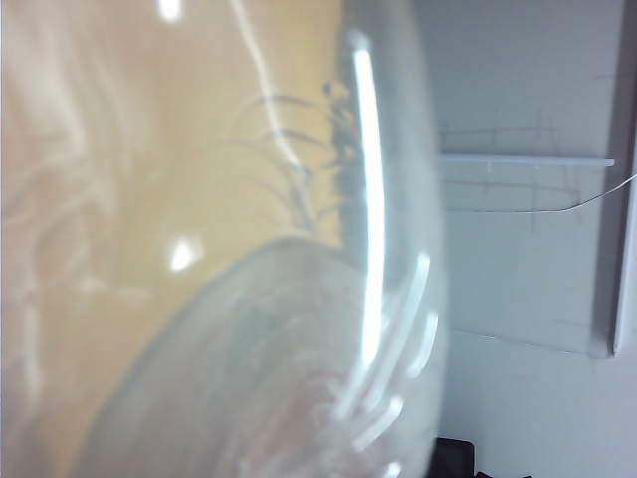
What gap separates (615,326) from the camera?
4.816 feet

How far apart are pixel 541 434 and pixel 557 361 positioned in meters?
0.259

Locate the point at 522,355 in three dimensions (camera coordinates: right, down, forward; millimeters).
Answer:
(678, 403, 1559)

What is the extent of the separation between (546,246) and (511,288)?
182 mm

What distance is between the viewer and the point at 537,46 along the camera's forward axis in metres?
1.518

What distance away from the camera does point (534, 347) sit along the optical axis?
1.547 meters

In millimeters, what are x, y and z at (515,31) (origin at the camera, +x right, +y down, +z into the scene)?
(646, -697, 1539)

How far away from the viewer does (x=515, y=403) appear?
1.570 metres

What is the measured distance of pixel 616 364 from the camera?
147.0 cm

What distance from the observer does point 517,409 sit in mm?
1569

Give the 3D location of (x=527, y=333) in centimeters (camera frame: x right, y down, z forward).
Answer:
(69.2, 32.6, 155.2)

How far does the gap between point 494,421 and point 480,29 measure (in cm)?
136.4

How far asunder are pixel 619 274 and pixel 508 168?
48.5 centimetres

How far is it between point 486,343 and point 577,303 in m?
0.322

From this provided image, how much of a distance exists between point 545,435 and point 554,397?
0.136 meters

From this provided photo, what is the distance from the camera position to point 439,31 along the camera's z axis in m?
1.614

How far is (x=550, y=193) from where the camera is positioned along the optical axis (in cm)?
151.9

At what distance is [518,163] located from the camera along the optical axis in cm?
154.9
